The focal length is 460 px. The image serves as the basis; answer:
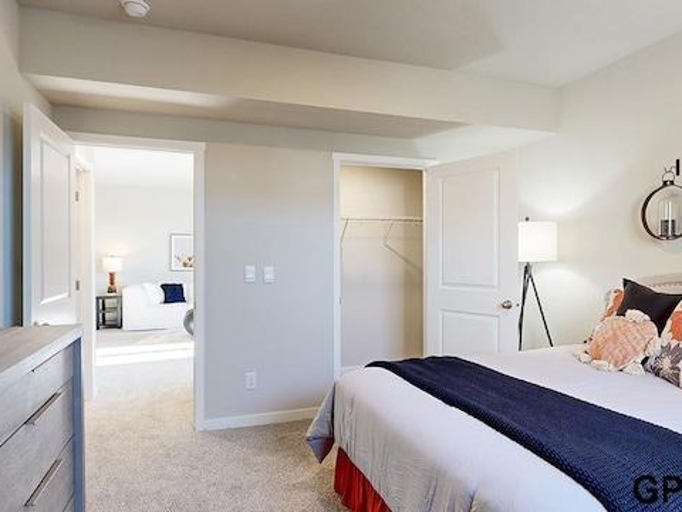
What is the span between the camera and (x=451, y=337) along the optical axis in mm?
3586

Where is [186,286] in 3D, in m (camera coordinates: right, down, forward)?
(-2.64, 0.52, 7.96)

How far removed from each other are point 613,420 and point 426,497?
651 mm

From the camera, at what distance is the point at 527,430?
141 cm

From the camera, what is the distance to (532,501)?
1.11m

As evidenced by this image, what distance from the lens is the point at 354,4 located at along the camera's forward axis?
237cm

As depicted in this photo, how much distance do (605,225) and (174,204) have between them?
273 inches

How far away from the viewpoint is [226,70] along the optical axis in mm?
2690

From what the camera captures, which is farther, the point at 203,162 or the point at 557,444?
the point at 203,162

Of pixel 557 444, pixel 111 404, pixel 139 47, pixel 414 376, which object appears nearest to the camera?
pixel 557 444

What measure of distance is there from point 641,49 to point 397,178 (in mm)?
2342

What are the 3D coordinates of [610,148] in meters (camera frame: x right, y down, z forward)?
(1.81, -0.72, 3.09)

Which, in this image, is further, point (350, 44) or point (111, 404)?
point (111, 404)

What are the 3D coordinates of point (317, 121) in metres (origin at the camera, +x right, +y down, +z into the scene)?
(-0.16, -0.93, 3.20)

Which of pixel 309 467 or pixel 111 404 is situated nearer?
pixel 309 467

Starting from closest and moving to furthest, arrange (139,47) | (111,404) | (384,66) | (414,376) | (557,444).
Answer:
(557,444) → (414,376) → (139,47) → (384,66) → (111,404)

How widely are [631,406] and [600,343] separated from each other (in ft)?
2.15

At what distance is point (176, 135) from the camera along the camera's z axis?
10.3 ft

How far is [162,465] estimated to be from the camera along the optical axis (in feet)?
8.81

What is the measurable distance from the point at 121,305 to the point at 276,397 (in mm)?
5196

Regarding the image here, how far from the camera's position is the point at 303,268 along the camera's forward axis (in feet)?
11.3

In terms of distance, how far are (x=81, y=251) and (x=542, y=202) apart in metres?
3.79

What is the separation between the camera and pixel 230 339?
3.28 meters
